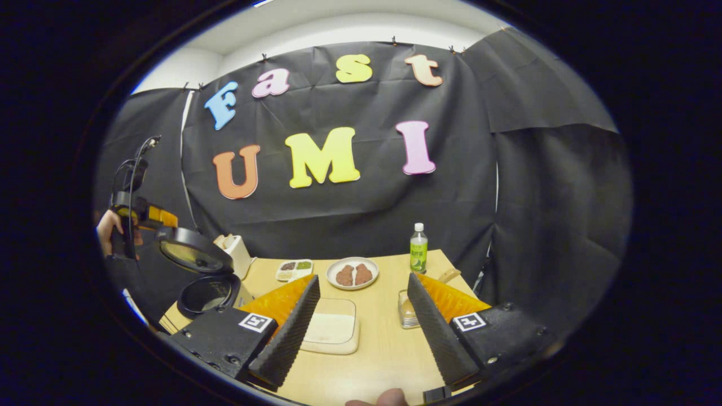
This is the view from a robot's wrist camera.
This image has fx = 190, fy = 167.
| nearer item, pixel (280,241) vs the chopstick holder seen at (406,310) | the chopstick holder seen at (406,310) |
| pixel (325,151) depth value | 83.5 cm |
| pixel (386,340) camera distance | 33.2 cm |
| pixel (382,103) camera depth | 77.5 cm |
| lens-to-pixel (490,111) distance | 69.4 cm |
